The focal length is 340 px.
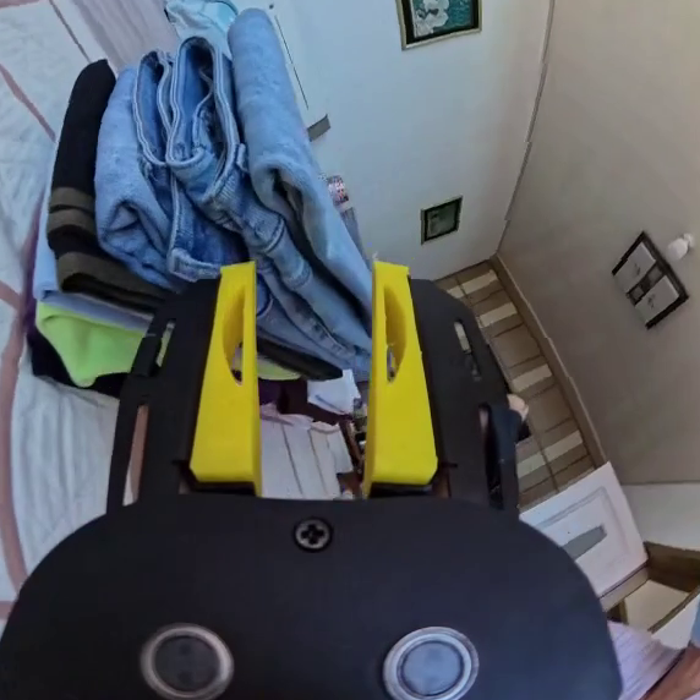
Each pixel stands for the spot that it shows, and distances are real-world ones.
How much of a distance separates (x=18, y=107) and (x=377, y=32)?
2.388 metres

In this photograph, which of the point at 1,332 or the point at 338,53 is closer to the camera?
the point at 1,332

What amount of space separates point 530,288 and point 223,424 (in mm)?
4904

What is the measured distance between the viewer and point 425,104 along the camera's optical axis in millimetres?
2245

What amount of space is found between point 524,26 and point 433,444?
325.3 cm

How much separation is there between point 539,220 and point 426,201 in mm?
1396

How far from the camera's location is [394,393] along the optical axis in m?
0.083

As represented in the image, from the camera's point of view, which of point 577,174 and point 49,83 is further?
point 577,174

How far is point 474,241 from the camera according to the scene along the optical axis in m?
4.322

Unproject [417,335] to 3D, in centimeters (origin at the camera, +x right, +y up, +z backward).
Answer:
(1.9, 0.4, -9.5)

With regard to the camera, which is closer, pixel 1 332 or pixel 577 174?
pixel 1 332

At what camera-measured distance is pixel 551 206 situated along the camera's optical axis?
3.115m

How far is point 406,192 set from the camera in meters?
3.136

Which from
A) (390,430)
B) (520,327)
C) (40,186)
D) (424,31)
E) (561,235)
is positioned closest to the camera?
(390,430)

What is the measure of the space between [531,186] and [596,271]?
1182mm

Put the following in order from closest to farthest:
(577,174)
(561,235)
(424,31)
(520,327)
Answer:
(424,31) → (577,174) → (561,235) → (520,327)

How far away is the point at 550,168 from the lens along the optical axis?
2836 millimetres

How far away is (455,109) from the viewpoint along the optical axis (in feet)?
7.714

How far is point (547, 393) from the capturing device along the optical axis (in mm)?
4399

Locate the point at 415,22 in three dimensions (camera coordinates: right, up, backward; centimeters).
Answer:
(54.3, 212.0, -158.4)

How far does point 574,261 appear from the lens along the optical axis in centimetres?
314.8

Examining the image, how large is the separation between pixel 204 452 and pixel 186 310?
0.045m

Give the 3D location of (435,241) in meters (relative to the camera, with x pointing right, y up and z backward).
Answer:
(1.074, 1.287, -4.033)
